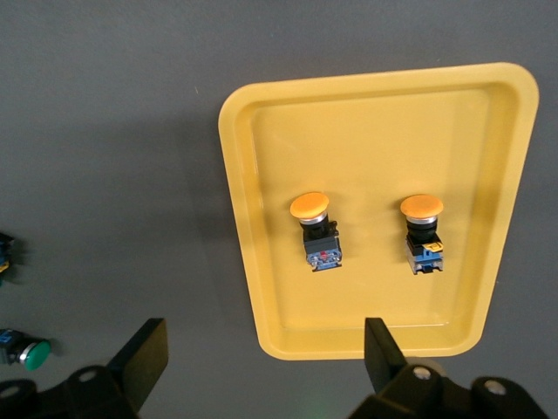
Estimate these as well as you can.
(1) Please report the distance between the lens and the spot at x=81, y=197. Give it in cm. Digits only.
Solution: 37.3
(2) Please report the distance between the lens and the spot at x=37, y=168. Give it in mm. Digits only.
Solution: 360
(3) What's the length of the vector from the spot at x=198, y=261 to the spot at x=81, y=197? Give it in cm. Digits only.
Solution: 14.7
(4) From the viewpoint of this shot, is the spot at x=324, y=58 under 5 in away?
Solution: no
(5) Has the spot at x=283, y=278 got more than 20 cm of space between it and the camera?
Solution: yes
